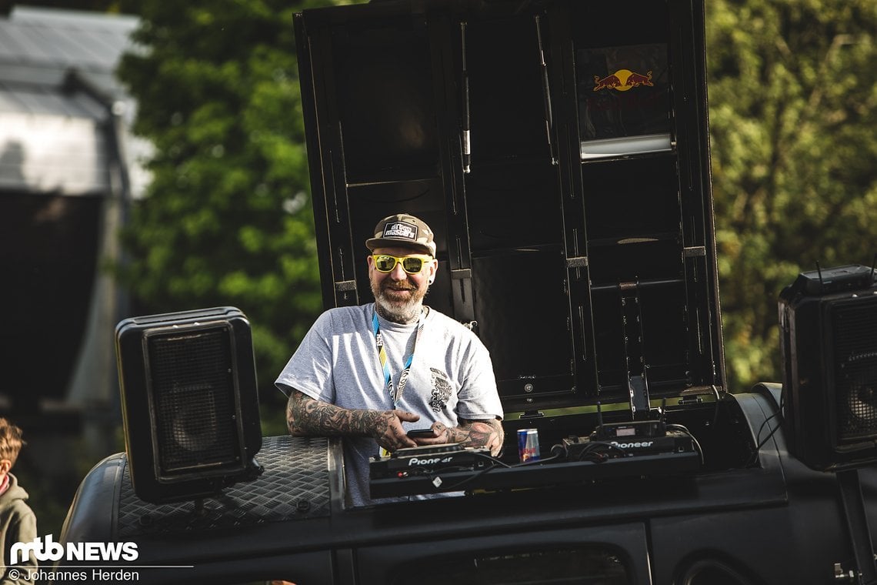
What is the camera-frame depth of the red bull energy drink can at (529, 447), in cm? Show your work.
Edges: (526, 428), (529, 462)
Real span across the line of sight ≈ 11.8 cm
Span in the image = √((529 − 526)² + (462 − 428)²) = 34 px
Focal length ≈ 2360 px
Distance from the camera = focal length × real span / span in the image = 2360 × 11.8 / 34 = 819.1 cm
